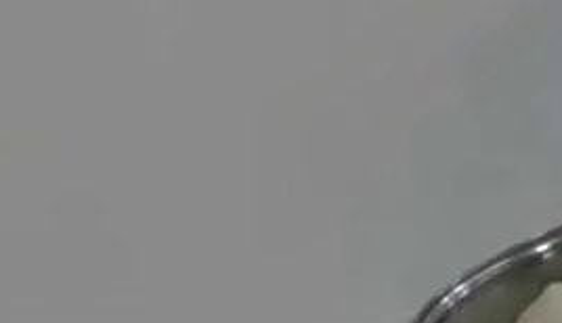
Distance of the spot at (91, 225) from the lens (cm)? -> 68.0 centimeters.
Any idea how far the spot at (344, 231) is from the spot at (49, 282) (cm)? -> 30.5 centimeters.
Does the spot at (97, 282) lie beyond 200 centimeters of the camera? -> No.
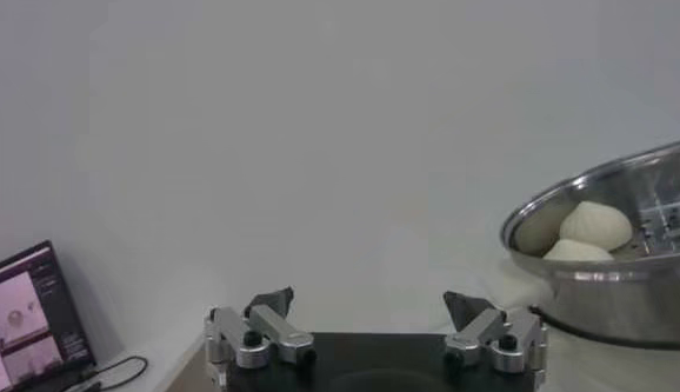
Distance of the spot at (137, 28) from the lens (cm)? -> 69.9 centimeters.
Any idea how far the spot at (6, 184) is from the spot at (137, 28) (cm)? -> 39.4 centimeters.
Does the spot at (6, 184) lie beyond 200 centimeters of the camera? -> No.
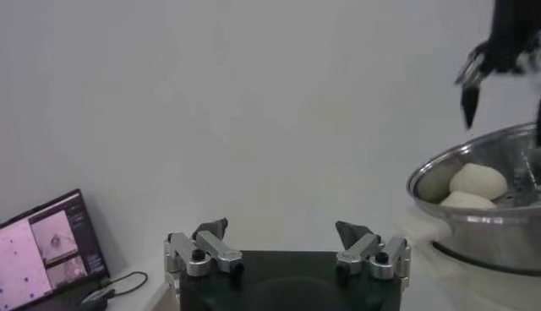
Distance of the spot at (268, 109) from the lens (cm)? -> 69.4 centimeters.
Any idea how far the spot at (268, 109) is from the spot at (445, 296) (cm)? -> 52.2 centimeters.
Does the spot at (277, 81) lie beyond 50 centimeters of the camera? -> Yes.
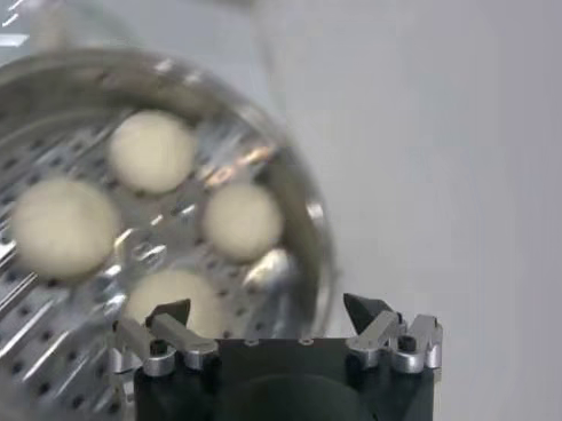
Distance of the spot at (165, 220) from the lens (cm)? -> 33.7 centimeters.
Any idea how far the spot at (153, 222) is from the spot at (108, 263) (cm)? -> 5.5 centimeters.
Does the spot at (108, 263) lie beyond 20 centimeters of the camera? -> Yes.
